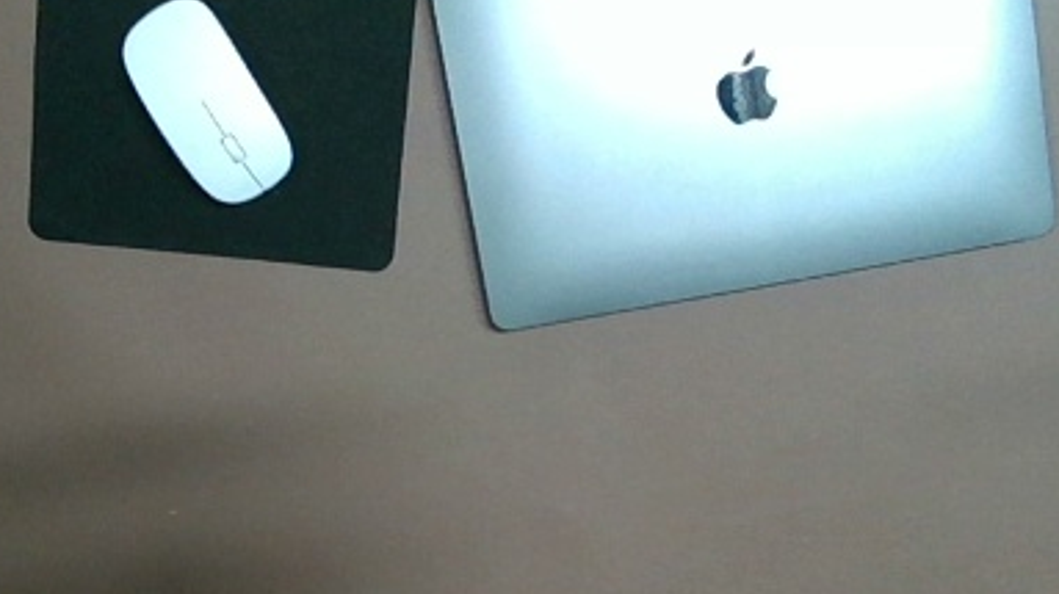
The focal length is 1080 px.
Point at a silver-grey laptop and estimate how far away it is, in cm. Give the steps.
Location: (767, 78)
Opposite edges: (458, 131), (1032, 29)
Span in pixels = sqrt((1032 - 458)**2 + (131 - 29)**2) = 583 px
Real span ~ 30.1 cm
Depth = focal length * real span / span in pixels = 1080 * 30.1 / 583 = 55.8 cm
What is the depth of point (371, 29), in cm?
57.5
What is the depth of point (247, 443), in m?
0.617
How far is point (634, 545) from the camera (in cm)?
61.2
